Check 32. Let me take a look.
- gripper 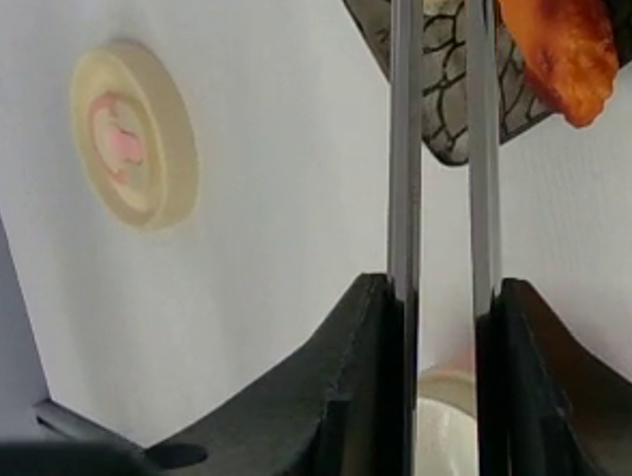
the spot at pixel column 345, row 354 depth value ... 10.6 centimeters
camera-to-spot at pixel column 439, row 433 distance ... 38.8 centimeters
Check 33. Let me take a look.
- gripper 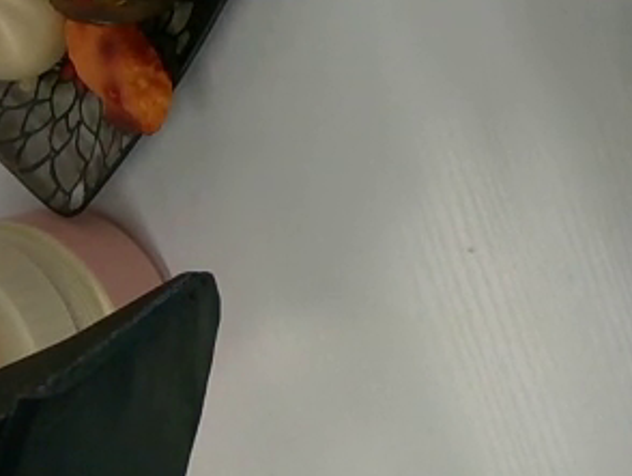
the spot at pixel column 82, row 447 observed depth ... 10.4 centimeters
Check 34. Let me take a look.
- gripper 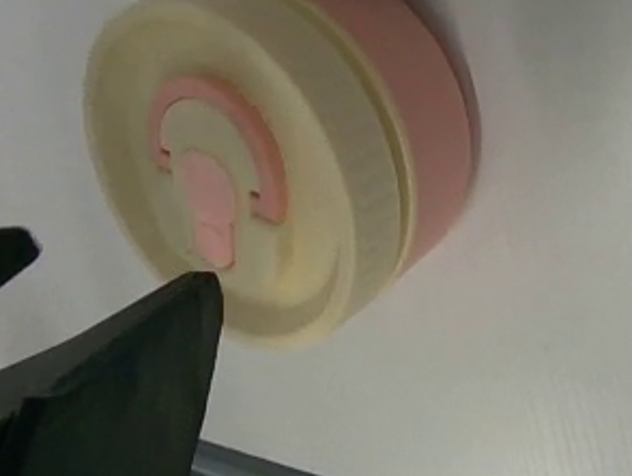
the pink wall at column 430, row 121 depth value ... 24.7 centimeters
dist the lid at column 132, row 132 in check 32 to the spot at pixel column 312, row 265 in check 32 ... 15.0 centimeters
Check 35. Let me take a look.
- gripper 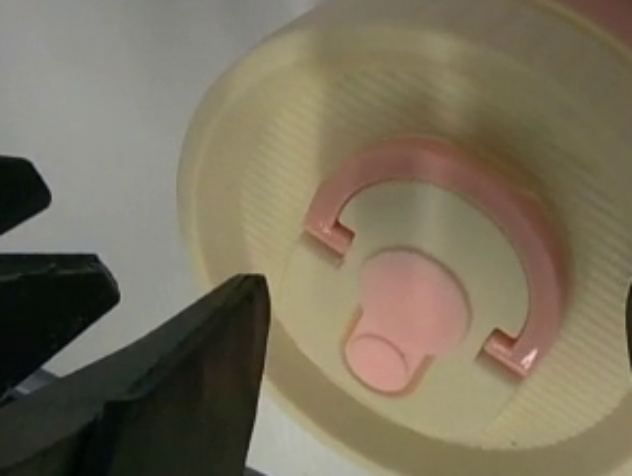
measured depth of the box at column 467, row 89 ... 14.1 centimeters
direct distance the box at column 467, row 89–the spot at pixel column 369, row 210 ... 3.5 centimeters
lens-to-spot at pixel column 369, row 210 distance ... 16.5 centimeters
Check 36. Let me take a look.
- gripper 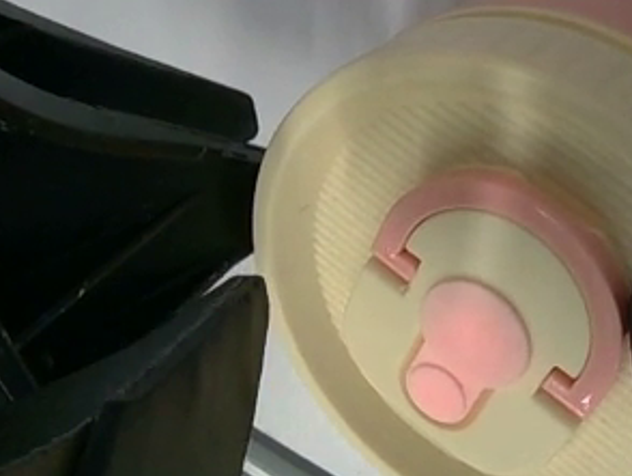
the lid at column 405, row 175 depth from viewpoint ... 16.6 centimeters
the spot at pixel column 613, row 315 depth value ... 14.5 centimeters
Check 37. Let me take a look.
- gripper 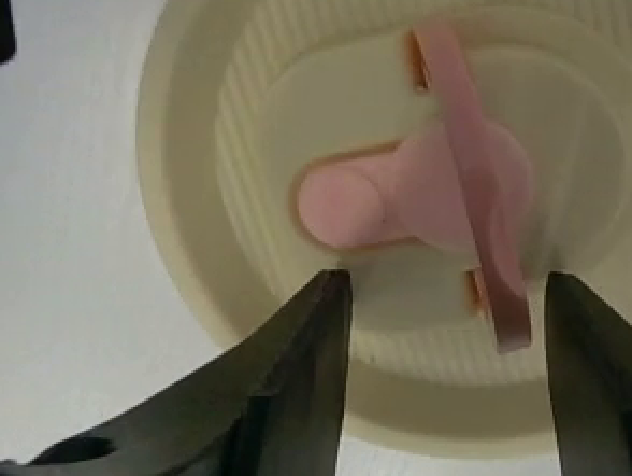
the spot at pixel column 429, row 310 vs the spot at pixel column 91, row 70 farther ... the spot at pixel column 91, row 70
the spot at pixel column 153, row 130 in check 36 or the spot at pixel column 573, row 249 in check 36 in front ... the spot at pixel column 573, row 249 in check 36
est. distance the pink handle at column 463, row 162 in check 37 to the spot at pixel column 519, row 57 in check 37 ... 1.9 centimeters
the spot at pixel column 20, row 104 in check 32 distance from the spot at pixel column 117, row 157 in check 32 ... 18.5 centimeters
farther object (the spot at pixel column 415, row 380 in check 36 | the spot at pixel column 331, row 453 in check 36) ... the spot at pixel column 331, row 453 in check 36
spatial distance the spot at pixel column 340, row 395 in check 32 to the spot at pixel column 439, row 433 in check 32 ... 30.8 centimeters
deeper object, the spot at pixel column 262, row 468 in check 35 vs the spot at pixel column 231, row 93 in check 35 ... the spot at pixel column 262, row 468 in check 35
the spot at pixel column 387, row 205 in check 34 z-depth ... 23.9 centimeters
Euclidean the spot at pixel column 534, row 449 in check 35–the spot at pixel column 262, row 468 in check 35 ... 20.8 centimeters
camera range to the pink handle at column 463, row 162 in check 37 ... 13.4 centimeters
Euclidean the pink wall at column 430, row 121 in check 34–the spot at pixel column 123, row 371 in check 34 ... 15.4 centimeters
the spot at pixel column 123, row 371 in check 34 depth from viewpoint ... 11.4 centimeters
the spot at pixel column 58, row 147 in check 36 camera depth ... 16.2 centimeters
